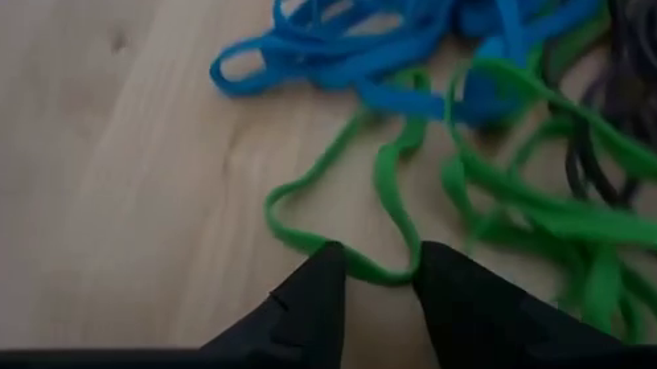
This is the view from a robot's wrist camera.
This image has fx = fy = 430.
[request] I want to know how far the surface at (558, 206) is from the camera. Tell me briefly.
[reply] The surface at (558, 206) has a depth from the camera of 0.096 metres.
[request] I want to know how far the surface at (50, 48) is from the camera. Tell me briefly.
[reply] The surface at (50, 48) has a depth from the camera of 0.147 metres.
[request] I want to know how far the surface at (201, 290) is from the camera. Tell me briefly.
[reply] The surface at (201, 290) has a depth from the camera of 0.108 metres.
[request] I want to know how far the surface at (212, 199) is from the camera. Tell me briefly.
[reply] The surface at (212, 199) has a depth from the camera of 0.117 metres.
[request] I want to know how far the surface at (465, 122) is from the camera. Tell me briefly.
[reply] The surface at (465, 122) has a depth from the camera of 0.112 metres.
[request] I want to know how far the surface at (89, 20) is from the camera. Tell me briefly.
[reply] The surface at (89, 20) has a depth from the camera of 0.150 metres.
